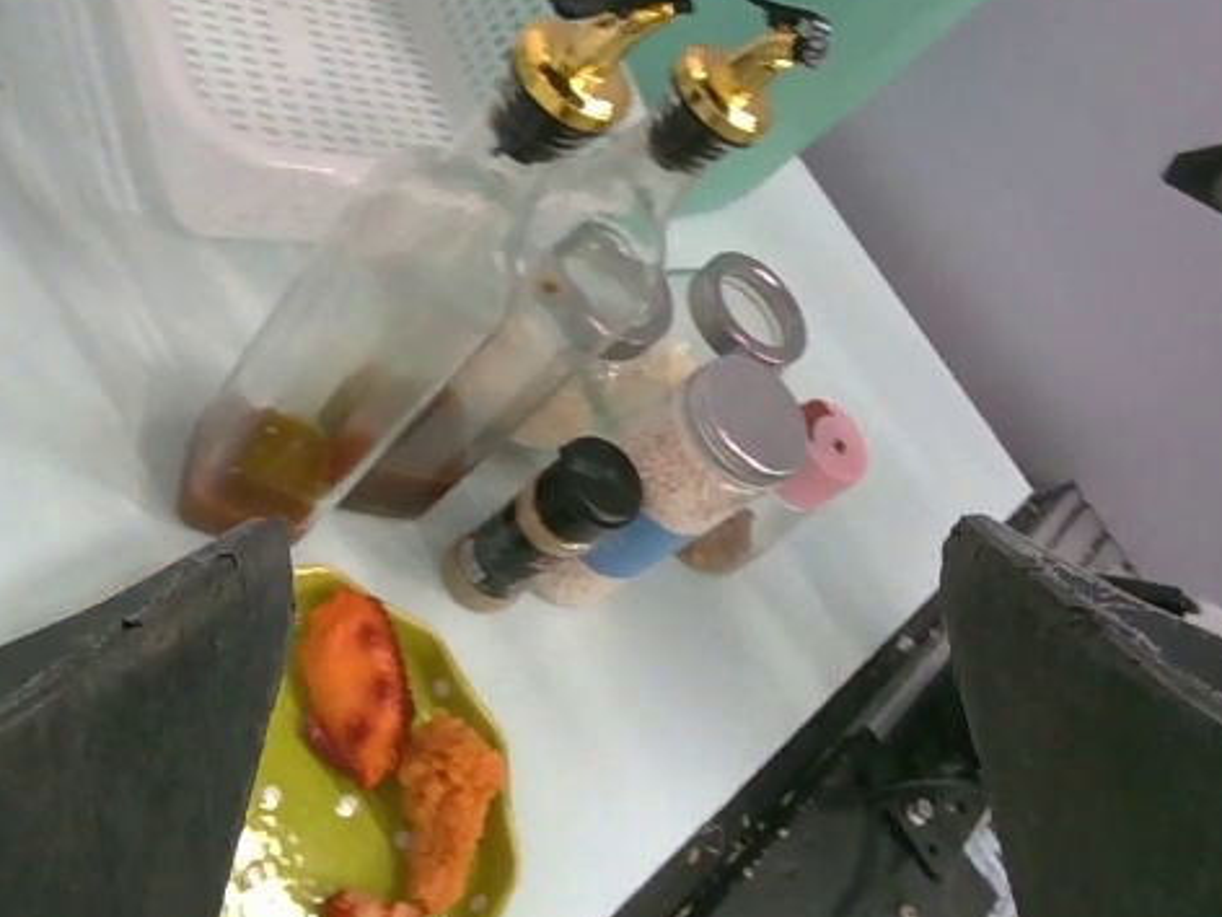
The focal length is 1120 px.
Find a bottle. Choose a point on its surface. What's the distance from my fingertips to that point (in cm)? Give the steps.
Where the fingertips would meet: pixel (614, 540), depth ≈ 14.9 cm
Bottle: pixel (394, 304), depth ≈ 35.0 cm
Forward = object depth − fingertip depth = 35.0 − 14.9 = 20.1 cm
Right of the fingertips ≈ -7.1 cm
Down from the fingertips ≈ -4.8 cm
Distance = √(forward² + right² + down²) = √(20.1² + (-7.1)² + (-4.8)²) = 21.9 cm
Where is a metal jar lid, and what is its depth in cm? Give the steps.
Pixel: (744, 306)
Edge pixels: (710, 259), (783, 369)
Span in the image = √((783 − 710)² + (369 − 259)²) = 132 px
Real span ≈ 6.8 cm
Depth = focal length × real span ÷ span in the image = 1120 × 6.8 ÷ 132 = 57.7 cm
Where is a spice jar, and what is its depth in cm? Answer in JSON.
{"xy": [834, 462], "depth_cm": 55.0}
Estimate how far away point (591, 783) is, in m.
0.50
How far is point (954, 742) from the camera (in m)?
0.65
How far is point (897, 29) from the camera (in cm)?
62.0
